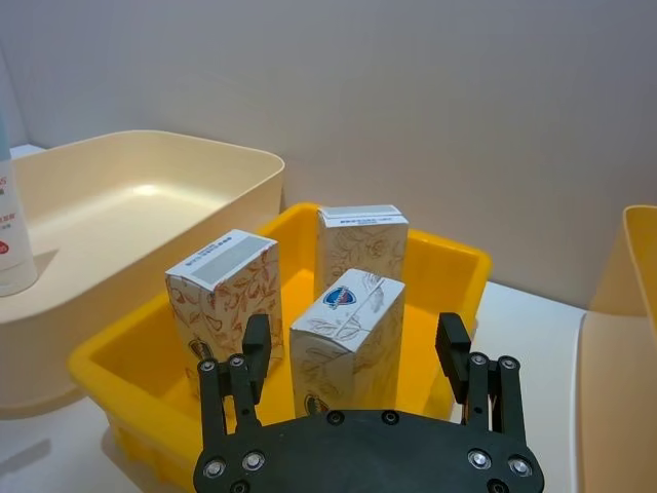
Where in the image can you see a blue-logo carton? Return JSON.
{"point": [348, 319]}

